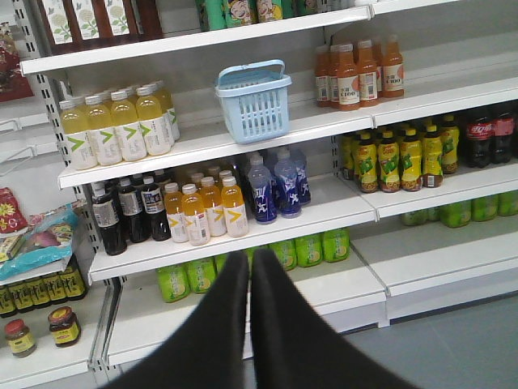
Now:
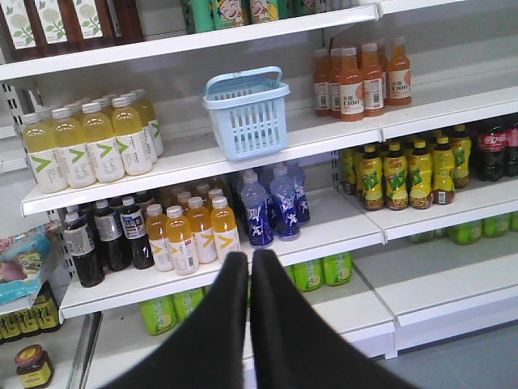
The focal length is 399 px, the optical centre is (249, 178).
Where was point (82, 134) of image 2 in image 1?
[111, 119]
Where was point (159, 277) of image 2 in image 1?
[174, 247]
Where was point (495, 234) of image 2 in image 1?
[484, 218]
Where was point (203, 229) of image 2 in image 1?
[214, 205]
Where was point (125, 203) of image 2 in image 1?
[145, 182]
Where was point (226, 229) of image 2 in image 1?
[234, 205]
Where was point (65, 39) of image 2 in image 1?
[97, 36]
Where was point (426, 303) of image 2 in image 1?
[415, 276]
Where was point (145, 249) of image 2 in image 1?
[162, 224]
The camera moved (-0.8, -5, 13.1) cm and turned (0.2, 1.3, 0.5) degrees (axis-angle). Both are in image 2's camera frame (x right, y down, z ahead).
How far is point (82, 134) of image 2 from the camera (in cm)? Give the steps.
Same point in image 1: (111, 119)
Lens distortion: small
Without the rotation = (111, 119) rotated by (-0.2, -1.3, -0.5) degrees = (100, 121)
Shift in x = 100 − 82 = 18 px
Pixels from centre = 100 − 249 = -149 px
Depth = (focal length × move right − pixels from centre × move ahead) / shift = (399 × (-0.8) − (-149) × 13.1) / 18 = (-319.2 − (-1951.9)) / 18 = 1632.7 / 18 = 90.7 cm
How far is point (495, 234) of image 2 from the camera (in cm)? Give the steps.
Same point in image 1: (484, 218)
Lens distortion: small
Without the rotation = (484, 218) rotated by (-0.2, -1.3, -0.5) degrees = (472, 217)
Shift in x = 472 − 495 = -23 px
Pixels from centre = 472 − 249 = 223 px
Depth = (focal length × move right − pixels from centre × move ahead) / shift = (399 × (-0.8) − 223 × 13.1) / (-23) = (-319.2 − 2921.3) / (-23) = -3240.5 / (-23) = 140.9 cm
